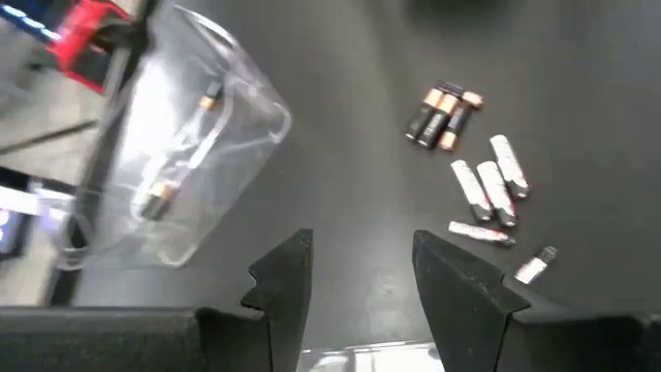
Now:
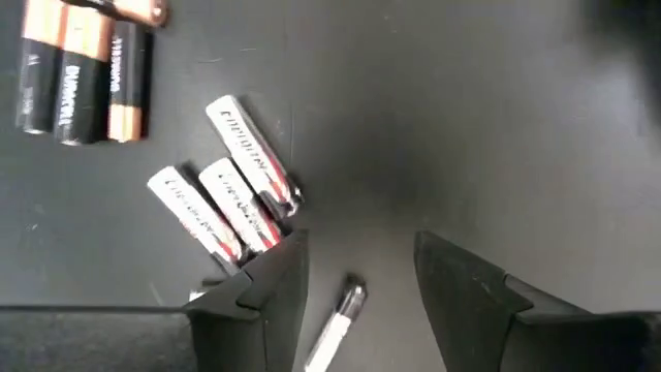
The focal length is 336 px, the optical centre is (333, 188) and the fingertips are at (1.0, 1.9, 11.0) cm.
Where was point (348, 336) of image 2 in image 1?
[542, 273]
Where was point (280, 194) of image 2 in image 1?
[522, 184]
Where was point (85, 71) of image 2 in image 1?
[442, 117]
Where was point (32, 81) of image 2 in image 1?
[420, 117]
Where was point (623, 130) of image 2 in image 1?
out of view
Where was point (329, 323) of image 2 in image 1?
[531, 262]
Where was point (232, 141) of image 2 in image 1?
[501, 153]
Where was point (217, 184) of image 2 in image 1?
[485, 172]
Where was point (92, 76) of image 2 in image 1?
[443, 120]
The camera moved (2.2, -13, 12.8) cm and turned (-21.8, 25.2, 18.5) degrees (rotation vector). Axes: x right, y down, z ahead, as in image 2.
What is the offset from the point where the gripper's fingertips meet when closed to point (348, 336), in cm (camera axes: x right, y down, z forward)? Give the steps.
Same point in image 1: (542, 273)
Lens distortion: small
With the camera's turn undone = (542, 273) rotated by (21.8, -25.2, -18.5) degrees = (368, 102)
Shift in y = 102 - 336 = -234 px
Pixels from centre = 102 - 188 = -86 px
Depth = (focal length * move down - pixels from centre * move ahead) / shift = (336 * (-13) - (-86) * 12.8) / (-234) = (-4368 - (-1100.8)) / (-234) = -3267.2 / (-234) = 14.0 cm
Right of the camera = (x - centre x) * depth / focal length = (348 - 333) * 14.0 / 336 = 0.6 cm
Down from the camera = (y - centre y) * depth / focal length = (336 - 188) * 14.0 / 336 = 6.2 cm
Offset = (right, down, depth) - fingertips = (0.6, 6.2, 14.0) - (1.0, 1.9, 11.0) = (-0.4, 4.3, 3.0) cm
Between the fingers? no
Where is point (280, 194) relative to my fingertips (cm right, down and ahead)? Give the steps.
Same point in image 1: (522, 184)
Lens distortion: small
With the camera's turn undone = (522, 184) rotated by (21.8, -25.2, -18.5) degrees = (337, 22)
Shift in y = 22 - 194 = -172 px
Pixels from centre = 22 - 188 = -166 px
Depth = (focal length * move down - pixels from centre * move ahead) / shift = (336 * (-13) - (-166) * 12.8) / (-172) = (-4368 - (-2124.8)) / (-172) = -2243.2 / (-172) = 13.0 cm
Right of the camera = (x - centre x) * depth / focal length = (280 - 333) * 13.0 / 336 = -2.1 cm
Down from the camera = (y - centre y) * depth / focal length = (194 - 188) * 13.0 / 336 = 0.2 cm
Offset = (right, down, depth) - fingertips = (-2.1, 0.2, 13.0) - (1.0, 1.9, 11.0) = (-3.1, -1.7, 2.0) cm
Between the fingers? no
